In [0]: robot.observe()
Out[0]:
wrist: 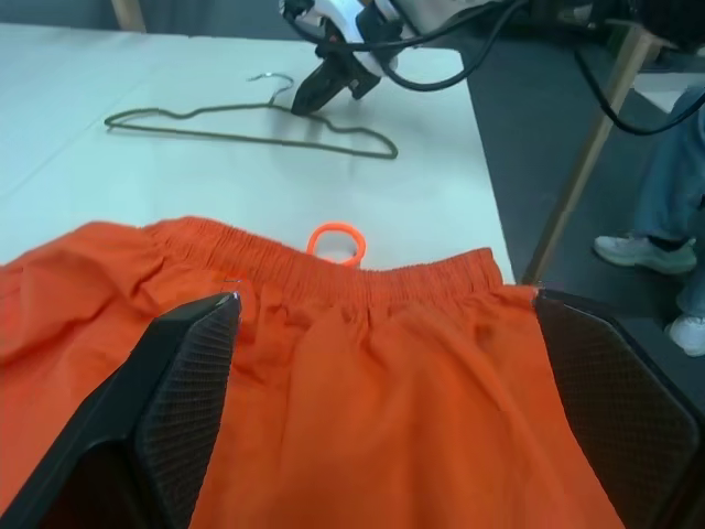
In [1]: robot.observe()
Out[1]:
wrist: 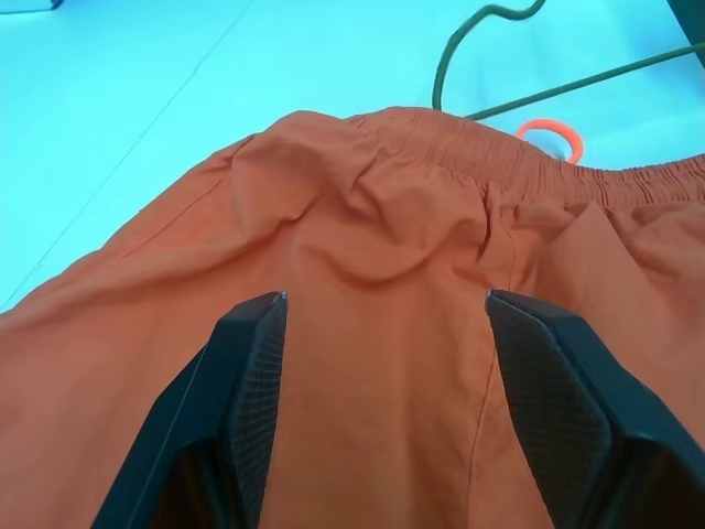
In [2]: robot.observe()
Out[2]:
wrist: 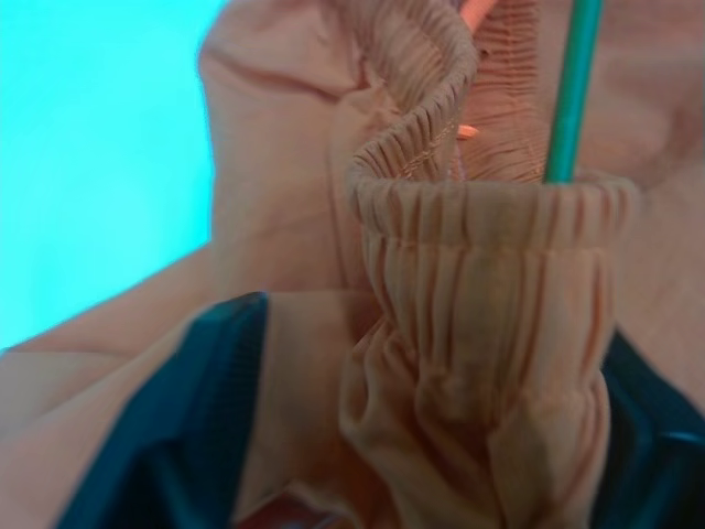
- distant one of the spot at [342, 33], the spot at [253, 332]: The spot at [342, 33]
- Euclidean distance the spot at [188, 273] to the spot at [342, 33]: 9.0 centimeters
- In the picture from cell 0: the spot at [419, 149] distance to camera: 41.5 centimeters
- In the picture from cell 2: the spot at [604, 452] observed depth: 6.1 centimeters
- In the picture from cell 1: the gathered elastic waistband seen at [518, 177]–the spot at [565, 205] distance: 2.8 centimeters
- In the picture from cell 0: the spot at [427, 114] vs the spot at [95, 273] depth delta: 23.7 centimeters
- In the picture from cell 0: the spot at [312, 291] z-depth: 25.0 centimeters
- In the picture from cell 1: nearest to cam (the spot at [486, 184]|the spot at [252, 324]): The spot at [252, 324]
